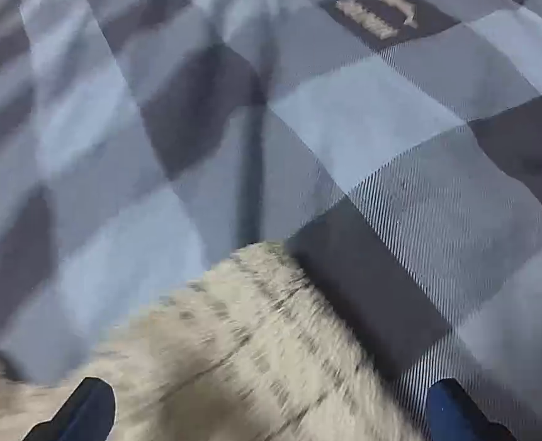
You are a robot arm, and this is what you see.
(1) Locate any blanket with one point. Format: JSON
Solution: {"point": [396, 147]}
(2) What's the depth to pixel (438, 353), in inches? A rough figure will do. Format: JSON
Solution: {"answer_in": 6}
